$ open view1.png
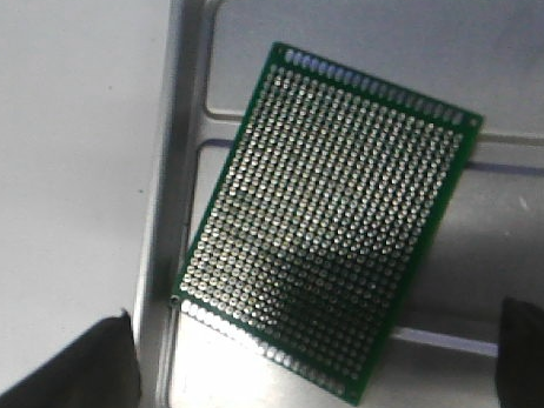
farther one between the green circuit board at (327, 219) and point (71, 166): point (71, 166)
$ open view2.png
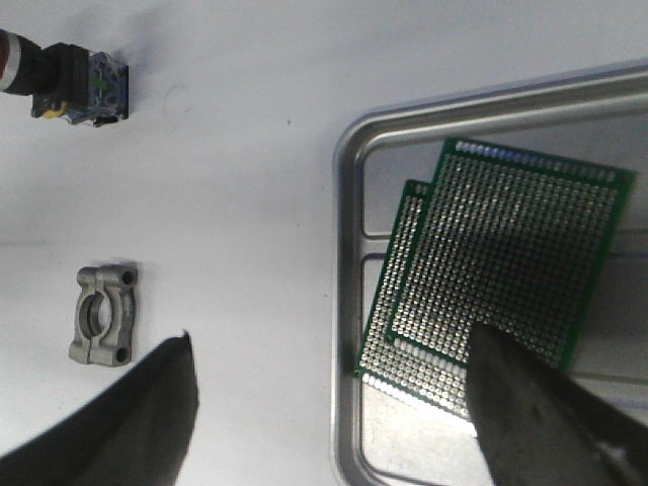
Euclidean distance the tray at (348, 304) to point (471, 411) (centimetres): 9.0
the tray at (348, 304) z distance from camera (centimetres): 20.1
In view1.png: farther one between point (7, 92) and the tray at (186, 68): point (7, 92)
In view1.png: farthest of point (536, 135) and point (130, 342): point (536, 135)
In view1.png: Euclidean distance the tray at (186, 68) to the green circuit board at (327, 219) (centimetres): 6.0
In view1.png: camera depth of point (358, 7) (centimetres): 15.7
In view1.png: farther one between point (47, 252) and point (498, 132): point (47, 252)
